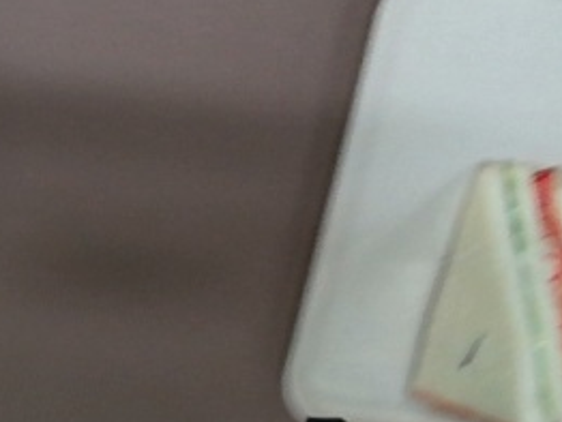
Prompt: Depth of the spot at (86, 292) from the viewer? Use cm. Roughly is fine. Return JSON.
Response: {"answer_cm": 45}

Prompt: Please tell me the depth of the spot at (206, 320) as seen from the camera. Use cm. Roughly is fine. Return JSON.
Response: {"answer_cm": 47}

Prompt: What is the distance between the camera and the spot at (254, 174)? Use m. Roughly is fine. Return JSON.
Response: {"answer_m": 0.45}

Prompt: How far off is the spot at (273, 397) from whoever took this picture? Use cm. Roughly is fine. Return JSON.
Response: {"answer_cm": 49}

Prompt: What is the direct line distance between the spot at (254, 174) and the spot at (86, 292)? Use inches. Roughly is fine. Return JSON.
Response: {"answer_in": 4}

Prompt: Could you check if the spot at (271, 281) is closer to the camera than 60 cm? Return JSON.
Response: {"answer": true}

